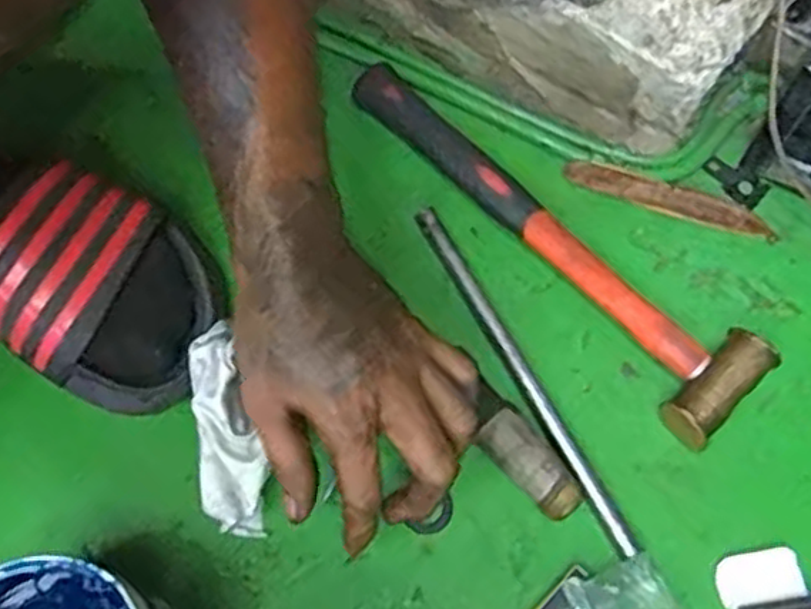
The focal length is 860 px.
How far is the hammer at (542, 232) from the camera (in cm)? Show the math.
Opposite edges: (372, 64), (728, 419)
Actual size across the line of sight ≈ 31.4 cm
Size in pixels = sqrt((728 - 372)^2 + (419 - 64)^2) = 503 px
Distance = focal length * actual size / size in pixels = 860 * 31.4 / 503 = 53.7 cm
